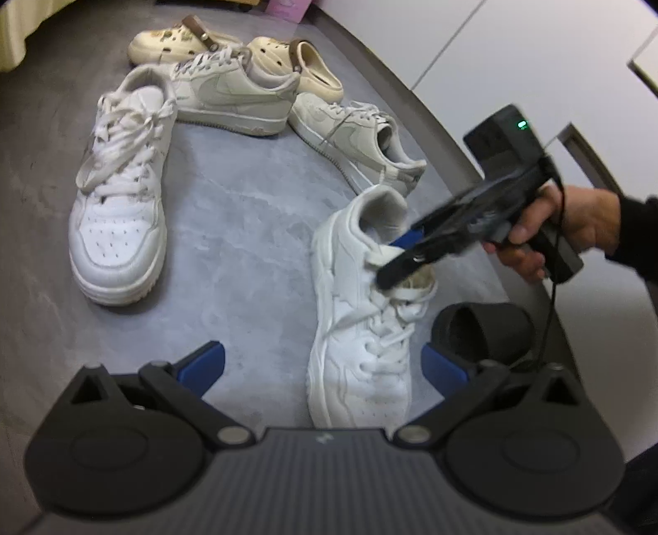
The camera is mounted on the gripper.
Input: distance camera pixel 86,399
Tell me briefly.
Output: 6.4 centimetres, roughly.
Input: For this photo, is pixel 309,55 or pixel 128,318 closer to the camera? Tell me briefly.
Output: Going with pixel 128,318.
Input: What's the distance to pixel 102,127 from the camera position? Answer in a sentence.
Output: That's 20.4 centimetres.
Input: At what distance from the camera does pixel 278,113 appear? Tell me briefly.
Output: Looks like 41.3 centimetres.
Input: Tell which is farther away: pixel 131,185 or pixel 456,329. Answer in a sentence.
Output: That would be pixel 456,329.
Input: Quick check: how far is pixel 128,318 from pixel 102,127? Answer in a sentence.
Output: They're about 18.2 centimetres apart.
